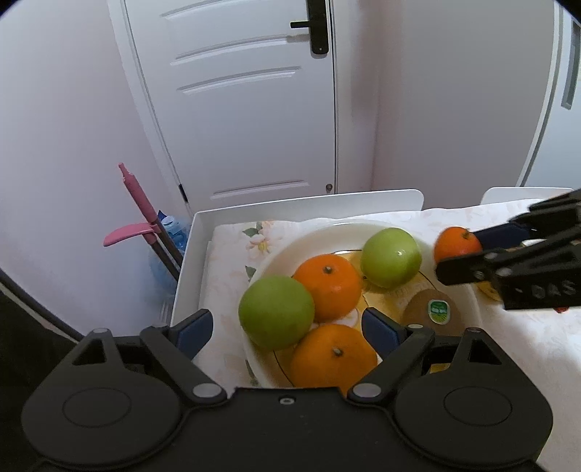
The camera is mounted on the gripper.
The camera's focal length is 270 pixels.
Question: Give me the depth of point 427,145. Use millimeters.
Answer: 708mm.

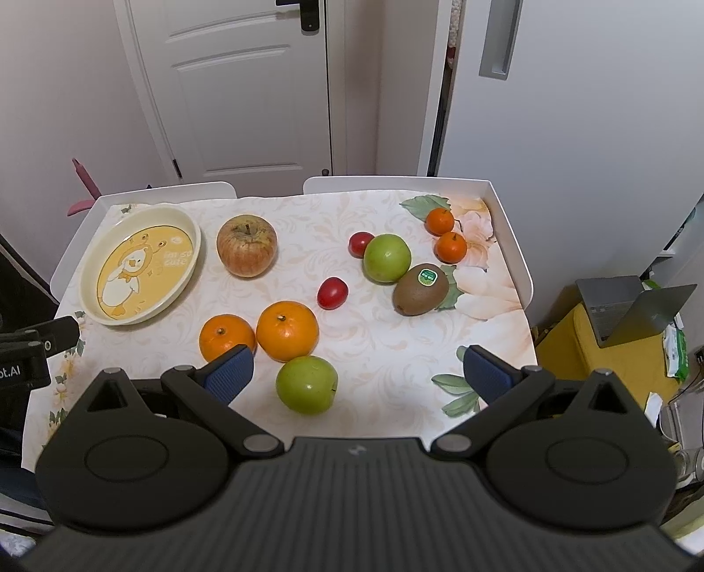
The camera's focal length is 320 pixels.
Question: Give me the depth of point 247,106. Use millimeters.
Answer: 1167mm.

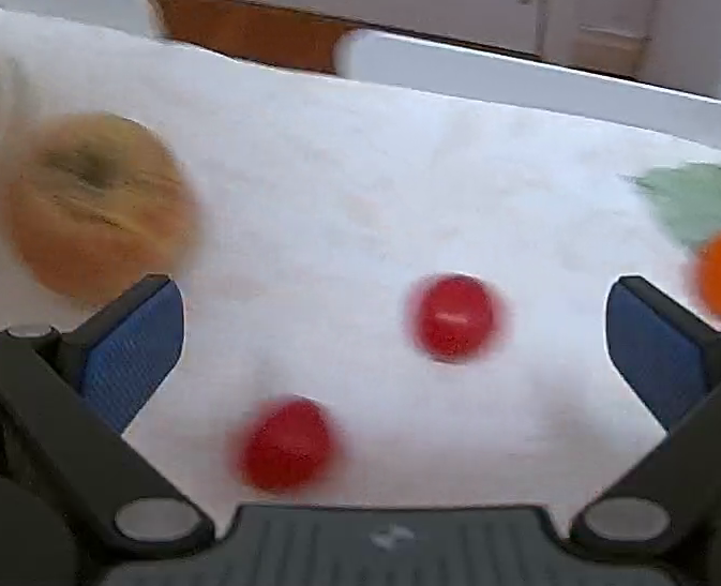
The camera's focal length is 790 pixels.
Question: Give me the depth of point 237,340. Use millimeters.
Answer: 301mm.

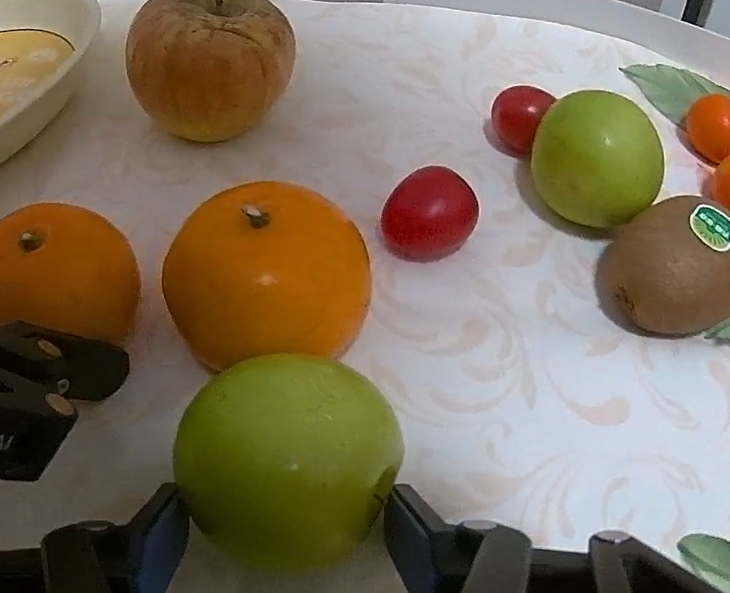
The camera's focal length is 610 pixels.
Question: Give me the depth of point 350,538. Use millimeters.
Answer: 120mm.

